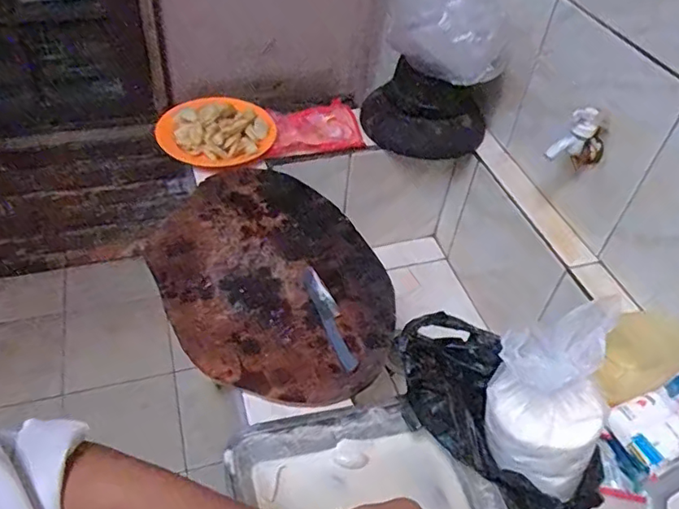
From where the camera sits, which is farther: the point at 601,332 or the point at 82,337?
the point at 82,337

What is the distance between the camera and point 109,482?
0.32 metres

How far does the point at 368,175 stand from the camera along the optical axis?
1138 millimetres

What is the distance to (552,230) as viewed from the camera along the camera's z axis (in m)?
0.99

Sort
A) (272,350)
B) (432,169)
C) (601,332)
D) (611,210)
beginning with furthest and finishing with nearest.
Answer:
(432,169) → (611,210) → (272,350) → (601,332)

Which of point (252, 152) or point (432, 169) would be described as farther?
point (432, 169)

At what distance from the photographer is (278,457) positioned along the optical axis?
2.071 feet

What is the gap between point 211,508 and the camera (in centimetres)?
29.4

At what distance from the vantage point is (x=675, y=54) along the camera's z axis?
2.399ft

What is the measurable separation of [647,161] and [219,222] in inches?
24.82

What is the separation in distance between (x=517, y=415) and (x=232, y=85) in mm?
1237

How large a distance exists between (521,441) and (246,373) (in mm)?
327

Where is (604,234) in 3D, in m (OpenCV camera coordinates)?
(0.415, -0.031, 0.891)

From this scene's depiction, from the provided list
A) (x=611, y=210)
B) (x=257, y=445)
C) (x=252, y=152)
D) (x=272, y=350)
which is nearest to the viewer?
(x=257, y=445)

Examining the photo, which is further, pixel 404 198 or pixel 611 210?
pixel 404 198

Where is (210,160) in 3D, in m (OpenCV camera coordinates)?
(-0.236, -0.171, 1.017)

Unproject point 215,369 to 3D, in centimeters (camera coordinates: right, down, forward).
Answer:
(-15.4, 14.2, 68.9)

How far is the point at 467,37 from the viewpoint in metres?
0.90

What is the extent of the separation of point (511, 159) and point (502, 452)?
25.67 inches

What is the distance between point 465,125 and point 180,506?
0.94 m

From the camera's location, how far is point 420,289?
128.7 cm

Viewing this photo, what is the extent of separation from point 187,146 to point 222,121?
0.08 metres

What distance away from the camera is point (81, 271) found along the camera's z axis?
5.849 feet
